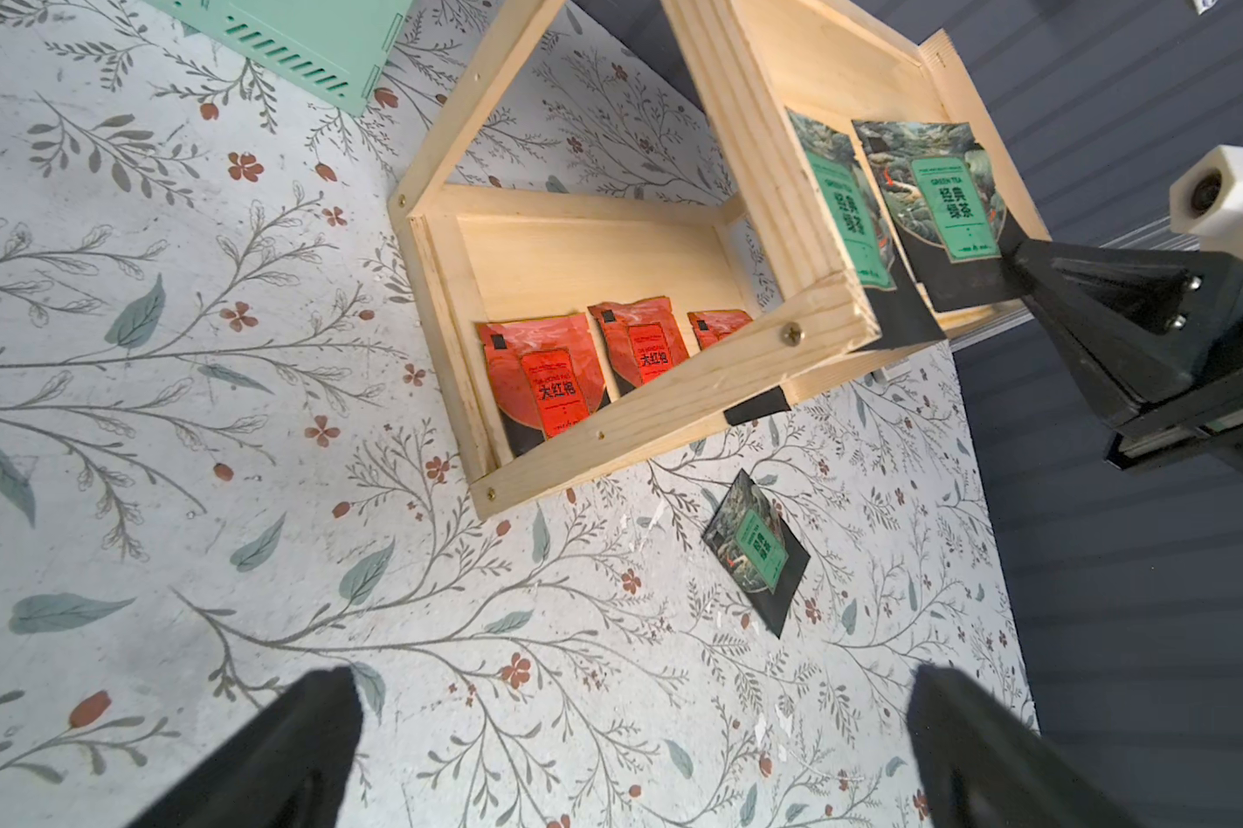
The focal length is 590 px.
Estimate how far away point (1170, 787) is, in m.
0.571
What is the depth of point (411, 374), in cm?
32.0
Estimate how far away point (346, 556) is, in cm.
26.7
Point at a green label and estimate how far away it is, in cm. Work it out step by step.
Position in the image: (944, 177)
Edge pixels: (933, 157), (979, 258)
Size in pixels = √((979 − 933)² + (258 − 157)²) = 111 px
Actual size ≈ 5.5 cm
Distance from the camera = focal length × actual size / size in pixels = 590 × 5.5 / 111 = 29.2 cm
